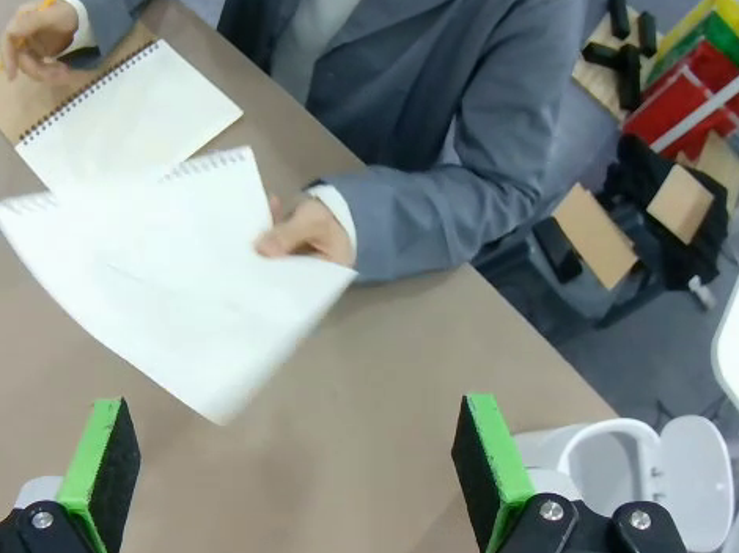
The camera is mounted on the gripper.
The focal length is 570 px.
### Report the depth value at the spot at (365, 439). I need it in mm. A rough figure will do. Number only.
521

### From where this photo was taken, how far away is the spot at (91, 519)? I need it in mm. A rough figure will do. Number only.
92

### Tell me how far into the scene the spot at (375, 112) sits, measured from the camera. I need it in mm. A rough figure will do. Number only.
634

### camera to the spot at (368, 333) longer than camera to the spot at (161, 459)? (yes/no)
Yes.

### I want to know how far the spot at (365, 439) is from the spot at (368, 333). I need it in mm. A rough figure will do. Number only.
102

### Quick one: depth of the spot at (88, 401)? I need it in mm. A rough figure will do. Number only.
459

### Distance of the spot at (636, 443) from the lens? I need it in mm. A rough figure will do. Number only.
467

